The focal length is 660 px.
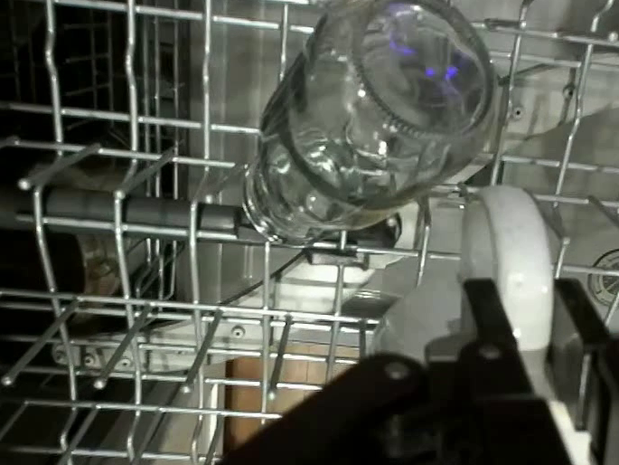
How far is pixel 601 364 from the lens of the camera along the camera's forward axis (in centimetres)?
12.4

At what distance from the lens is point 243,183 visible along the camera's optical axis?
40.4 centimetres

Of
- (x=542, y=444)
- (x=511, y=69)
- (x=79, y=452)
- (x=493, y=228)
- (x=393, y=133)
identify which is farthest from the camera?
(x=79, y=452)

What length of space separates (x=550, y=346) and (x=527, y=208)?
0.125 feet

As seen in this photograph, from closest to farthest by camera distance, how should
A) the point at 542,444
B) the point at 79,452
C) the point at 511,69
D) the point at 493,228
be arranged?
the point at 542,444 < the point at 493,228 < the point at 511,69 < the point at 79,452

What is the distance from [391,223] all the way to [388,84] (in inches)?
7.00

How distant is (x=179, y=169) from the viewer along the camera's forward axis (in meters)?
0.402

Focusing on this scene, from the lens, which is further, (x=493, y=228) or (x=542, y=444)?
(x=493, y=228)

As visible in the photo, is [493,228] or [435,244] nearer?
[493,228]

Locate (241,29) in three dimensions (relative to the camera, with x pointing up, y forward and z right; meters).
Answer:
(0.112, 0.383, -0.036)

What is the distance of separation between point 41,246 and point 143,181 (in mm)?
64

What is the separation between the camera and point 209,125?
0.388 metres

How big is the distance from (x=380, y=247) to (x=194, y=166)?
0.118 meters

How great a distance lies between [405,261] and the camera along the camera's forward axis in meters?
0.433

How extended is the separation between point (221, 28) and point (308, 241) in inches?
4.96

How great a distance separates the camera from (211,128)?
0.389m

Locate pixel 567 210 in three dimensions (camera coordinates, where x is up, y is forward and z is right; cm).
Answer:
(1.5, 40.5, 16.4)

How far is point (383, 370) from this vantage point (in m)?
0.118

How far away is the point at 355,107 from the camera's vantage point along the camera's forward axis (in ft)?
0.756

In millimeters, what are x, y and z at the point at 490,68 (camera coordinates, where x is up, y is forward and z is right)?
(62, 245, 68)

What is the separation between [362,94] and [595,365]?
0.130 m

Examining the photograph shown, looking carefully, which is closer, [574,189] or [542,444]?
[542,444]

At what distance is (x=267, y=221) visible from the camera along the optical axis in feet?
1.164
